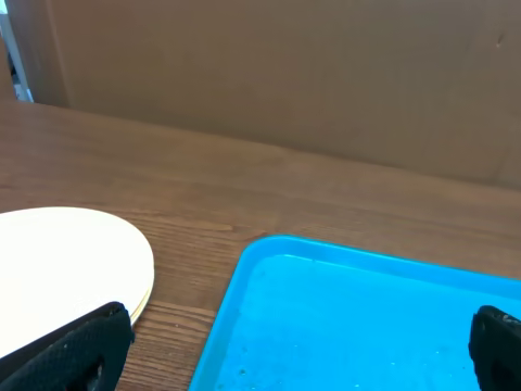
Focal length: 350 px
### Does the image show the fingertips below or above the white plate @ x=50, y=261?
below

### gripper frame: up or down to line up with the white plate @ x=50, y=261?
down

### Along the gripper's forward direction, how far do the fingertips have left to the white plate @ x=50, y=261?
7.0 in

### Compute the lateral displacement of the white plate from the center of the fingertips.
left by 8.6 in

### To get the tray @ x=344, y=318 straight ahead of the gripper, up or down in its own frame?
down

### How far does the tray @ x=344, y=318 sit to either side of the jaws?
right by 1.5 in

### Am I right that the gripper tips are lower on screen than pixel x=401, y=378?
no

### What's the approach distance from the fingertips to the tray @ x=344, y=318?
6.2 in

